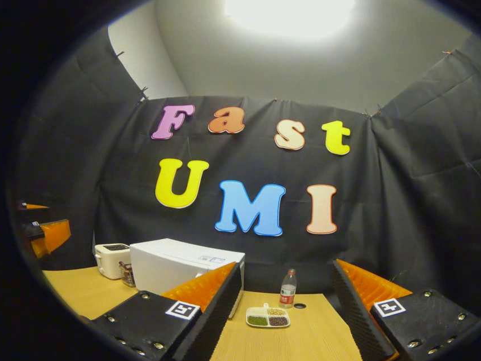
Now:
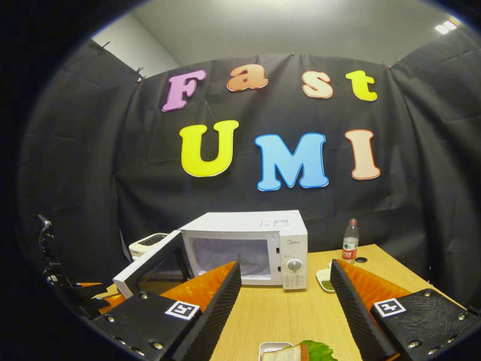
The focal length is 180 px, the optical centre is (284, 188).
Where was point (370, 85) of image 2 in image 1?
[344, 137]
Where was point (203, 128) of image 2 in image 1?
[179, 163]
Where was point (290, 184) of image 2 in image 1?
[244, 229]
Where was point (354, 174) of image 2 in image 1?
[309, 228]
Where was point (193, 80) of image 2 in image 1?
[182, 114]
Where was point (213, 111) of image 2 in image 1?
[191, 149]
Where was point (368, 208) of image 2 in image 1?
[320, 260]
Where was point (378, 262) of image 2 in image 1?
[316, 310]
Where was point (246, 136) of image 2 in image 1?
[213, 178]
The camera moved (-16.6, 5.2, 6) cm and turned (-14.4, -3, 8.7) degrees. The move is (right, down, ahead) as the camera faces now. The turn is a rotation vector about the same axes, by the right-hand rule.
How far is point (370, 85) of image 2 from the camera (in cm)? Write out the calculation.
In image 1: (344, 137)
Lens distortion: too large to triangulate
Depth ≈ 84.3 cm
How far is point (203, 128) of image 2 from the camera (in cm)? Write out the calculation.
In image 1: (179, 163)
Lens distortion: too large to triangulate
Depth ≈ 80.1 cm
